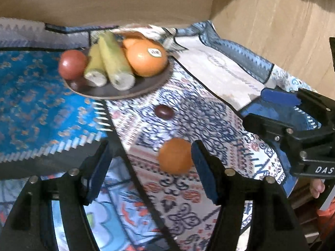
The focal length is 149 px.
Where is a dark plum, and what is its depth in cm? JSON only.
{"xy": [164, 112], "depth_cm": 18.9}
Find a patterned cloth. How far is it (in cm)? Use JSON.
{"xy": [200, 103], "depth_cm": 21.9}
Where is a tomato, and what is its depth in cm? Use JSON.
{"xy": [71, 64], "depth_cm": 19.3}
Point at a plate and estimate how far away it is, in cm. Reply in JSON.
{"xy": [113, 91], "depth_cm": 21.6}
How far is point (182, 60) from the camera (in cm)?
31.3
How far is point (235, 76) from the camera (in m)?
0.290
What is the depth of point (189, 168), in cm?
13.1
